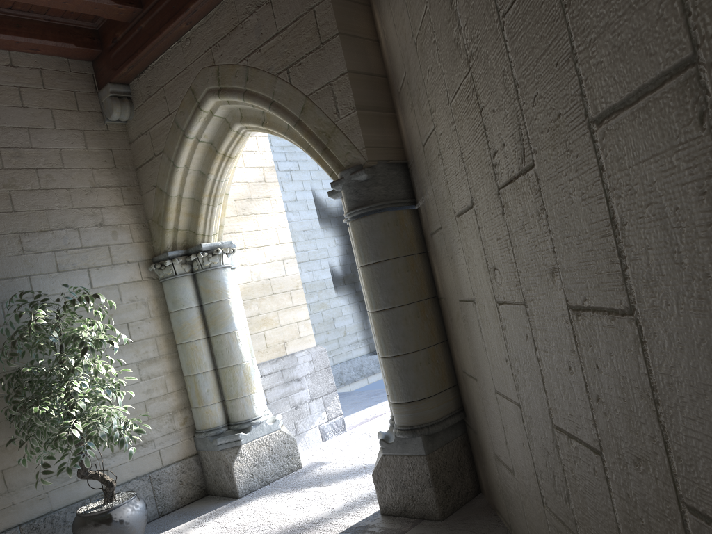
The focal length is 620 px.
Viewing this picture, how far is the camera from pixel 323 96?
10.1 ft

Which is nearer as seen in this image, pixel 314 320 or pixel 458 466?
pixel 458 466

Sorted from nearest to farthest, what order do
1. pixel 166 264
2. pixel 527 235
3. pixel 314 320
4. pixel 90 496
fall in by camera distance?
pixel 527 235
pixel 90 496
pixel 166 264
pixel 314 320

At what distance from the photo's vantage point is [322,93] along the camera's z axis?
10.1 feet

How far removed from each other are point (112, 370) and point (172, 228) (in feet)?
3.85

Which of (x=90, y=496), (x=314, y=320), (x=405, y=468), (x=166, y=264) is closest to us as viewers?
(x=405, y=468)

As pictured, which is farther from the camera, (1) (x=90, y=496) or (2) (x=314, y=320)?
(2) (x=314, y=320)

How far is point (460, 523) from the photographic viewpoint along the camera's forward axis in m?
2.89

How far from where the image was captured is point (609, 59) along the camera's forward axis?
3.20ft

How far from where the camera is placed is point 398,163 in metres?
3.10

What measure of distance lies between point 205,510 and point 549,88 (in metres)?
3.63

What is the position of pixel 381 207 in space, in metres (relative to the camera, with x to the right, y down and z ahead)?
(0.12, -0.43, 2.98)

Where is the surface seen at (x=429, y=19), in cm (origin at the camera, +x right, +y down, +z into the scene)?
(24, -91, 204)

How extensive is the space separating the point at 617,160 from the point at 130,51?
3745 millimetres

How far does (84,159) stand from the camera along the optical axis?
4.16 metres

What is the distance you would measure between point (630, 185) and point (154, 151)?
3763 millimetres

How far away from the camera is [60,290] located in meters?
3.91

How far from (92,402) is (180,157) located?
5.38ft

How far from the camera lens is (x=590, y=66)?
3.41ft

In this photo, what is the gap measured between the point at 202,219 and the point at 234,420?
1.42 m

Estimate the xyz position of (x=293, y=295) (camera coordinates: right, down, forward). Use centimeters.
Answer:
(-54, 0, 527)

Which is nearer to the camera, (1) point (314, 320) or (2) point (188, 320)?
(2) point (188, 320)

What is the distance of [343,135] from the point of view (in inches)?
119
